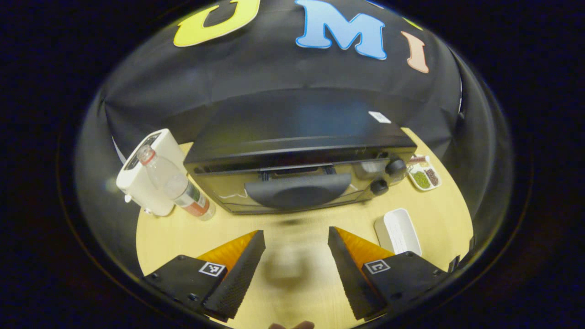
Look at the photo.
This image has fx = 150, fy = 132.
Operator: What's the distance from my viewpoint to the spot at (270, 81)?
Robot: 32.1cm
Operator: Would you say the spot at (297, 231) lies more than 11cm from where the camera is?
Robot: yes
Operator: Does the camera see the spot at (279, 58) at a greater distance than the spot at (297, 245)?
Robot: yes
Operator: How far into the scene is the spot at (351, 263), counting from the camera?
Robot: 7.5cm
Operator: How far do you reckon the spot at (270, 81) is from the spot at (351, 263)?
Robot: 42.9cm
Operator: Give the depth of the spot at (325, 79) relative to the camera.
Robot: 32.5cm
